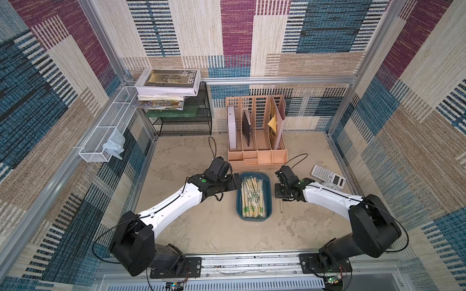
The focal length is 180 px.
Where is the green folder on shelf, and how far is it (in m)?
(187, 111), 1.025 m
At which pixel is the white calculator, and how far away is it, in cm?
(322, 174), 101.7 cm
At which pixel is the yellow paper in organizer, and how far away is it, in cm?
(272, 123), 90.8 cm
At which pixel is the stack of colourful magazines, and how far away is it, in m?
(156, 103), 0.840 m
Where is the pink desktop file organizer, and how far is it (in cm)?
(256, 132), 124.7 cm
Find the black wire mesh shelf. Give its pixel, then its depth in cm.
(198, 125), 122.7 cm
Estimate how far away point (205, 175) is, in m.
0.652
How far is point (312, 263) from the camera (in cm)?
75.0
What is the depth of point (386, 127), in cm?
80.6
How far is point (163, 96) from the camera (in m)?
0.837
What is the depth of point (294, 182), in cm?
72.3
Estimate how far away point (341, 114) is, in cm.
113.6
